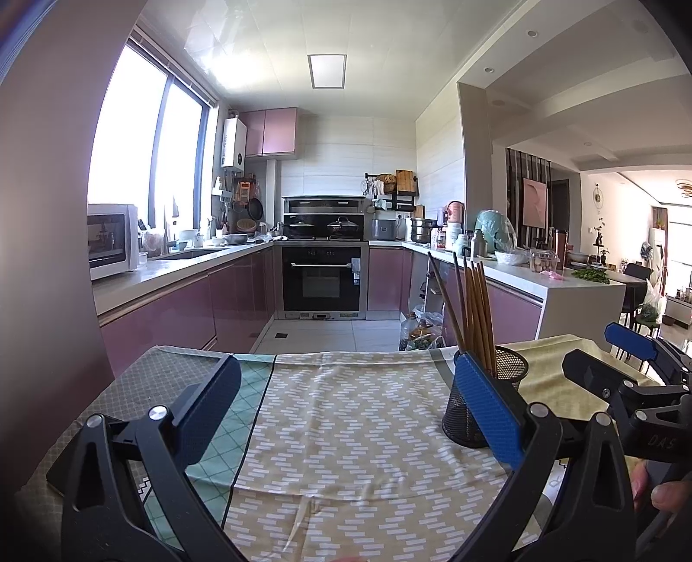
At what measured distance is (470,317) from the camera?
29.6 cm

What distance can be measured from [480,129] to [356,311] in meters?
2.043

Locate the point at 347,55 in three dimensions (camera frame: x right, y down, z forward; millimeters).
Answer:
(-7, -1712, 1501)

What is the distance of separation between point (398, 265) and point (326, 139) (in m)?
1.684

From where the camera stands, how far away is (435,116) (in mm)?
2174

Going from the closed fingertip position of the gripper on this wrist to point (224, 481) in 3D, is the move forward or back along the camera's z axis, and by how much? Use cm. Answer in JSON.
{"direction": "forward", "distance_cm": 5.1}

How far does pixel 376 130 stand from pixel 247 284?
2319 millimetres

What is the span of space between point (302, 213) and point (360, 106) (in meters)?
1.383

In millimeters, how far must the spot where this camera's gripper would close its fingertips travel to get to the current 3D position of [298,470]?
184

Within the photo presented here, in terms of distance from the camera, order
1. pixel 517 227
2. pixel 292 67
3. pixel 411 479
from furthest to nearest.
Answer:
1. pixel 517 227
2. pixel 292 67
3. pixel 411 479

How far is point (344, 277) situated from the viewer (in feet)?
8.434

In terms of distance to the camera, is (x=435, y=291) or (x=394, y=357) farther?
(x=435, y=291)

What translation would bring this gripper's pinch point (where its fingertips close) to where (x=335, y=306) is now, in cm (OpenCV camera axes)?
(-12.0, 22.7, 250.3)

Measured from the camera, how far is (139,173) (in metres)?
1.231

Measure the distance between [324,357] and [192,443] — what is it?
1.272ft

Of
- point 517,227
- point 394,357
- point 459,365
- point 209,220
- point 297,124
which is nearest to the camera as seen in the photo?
point 459,365

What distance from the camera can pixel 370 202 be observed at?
2.929 metres

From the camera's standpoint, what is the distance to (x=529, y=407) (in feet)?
0.212

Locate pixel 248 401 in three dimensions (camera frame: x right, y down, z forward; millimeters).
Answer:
(-136, 166, 319)

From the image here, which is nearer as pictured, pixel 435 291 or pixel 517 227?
pixel 435 291

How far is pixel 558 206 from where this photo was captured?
3.257m

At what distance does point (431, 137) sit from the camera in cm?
235.6

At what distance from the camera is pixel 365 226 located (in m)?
2.814

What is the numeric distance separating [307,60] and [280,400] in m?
2.254

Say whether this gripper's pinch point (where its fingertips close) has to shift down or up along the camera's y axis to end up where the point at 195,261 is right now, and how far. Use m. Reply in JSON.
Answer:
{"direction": "up", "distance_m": 0.117}

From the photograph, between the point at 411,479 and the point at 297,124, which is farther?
the point at 297,124

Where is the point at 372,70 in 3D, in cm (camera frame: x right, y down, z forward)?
(20.2, -175.2, 171.8)
